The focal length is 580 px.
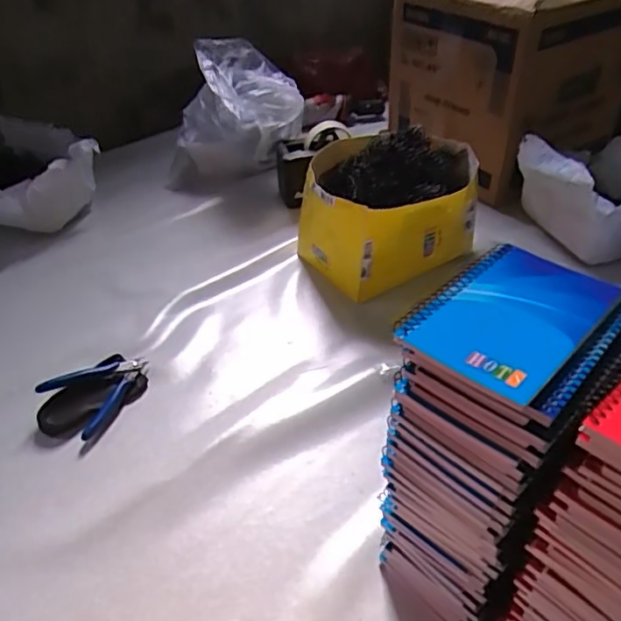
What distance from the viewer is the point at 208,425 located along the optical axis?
62.1cm

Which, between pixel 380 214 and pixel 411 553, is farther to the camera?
pixel 380 214

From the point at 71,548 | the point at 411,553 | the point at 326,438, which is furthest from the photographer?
the point at 326,438

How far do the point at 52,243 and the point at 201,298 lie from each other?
0.281 m

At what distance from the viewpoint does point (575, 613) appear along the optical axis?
0.344 metres

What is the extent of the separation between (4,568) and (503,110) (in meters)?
0.835

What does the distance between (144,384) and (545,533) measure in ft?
1.523

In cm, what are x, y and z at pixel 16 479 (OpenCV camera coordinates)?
(-29.7, 17.0, 57.6)

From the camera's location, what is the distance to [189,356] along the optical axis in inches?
27.62

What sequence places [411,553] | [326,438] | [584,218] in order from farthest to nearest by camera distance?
[584,218] > [326,438] > [411,553]

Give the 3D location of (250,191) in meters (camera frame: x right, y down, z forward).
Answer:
(-0.104, -0.208, 1.009)

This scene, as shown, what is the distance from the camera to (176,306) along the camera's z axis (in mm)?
765

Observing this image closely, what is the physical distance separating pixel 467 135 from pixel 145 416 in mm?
647

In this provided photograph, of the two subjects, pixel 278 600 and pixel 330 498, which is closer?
pixel 278 600

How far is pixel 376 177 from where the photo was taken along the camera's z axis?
30.31 inches

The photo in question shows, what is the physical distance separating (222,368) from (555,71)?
25.31 inches

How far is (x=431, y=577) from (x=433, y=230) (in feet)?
1.464

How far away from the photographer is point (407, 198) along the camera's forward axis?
72.0 centimetres

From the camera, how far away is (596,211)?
77.3 cm

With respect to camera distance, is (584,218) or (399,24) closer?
(584,218)

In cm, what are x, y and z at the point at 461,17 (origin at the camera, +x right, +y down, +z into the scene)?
(21.4, -41.8, 83.2)

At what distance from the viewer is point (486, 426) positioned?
0.322 meters

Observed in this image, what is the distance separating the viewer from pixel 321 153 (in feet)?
2.694
